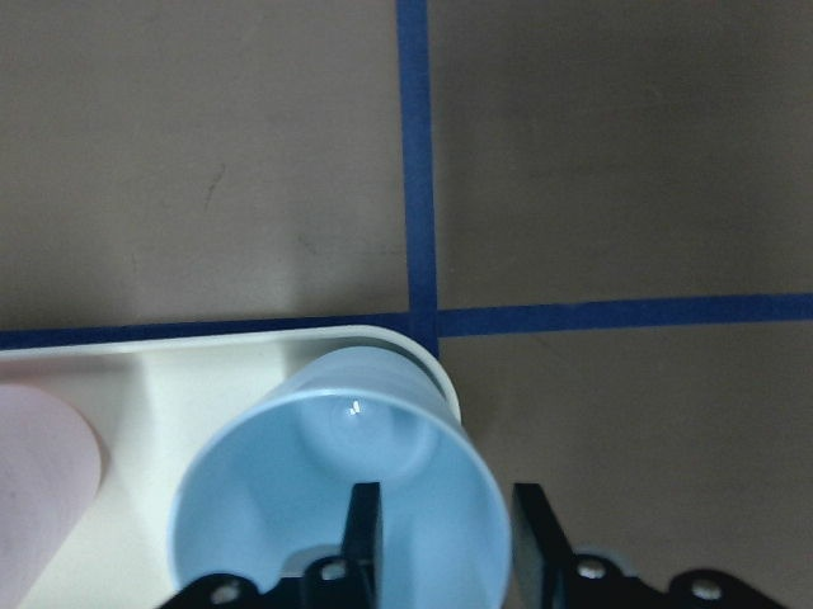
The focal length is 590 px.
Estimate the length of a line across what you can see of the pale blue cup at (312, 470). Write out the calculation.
Physical size ≈ 7.4 cm
Endpoints: (196, 458), (498, 491)
Apparent size = √((498 − 196)² + (491 − 458)²) = 304 px
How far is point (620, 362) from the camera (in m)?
0.21
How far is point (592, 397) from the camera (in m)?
0.21
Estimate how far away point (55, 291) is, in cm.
20.6
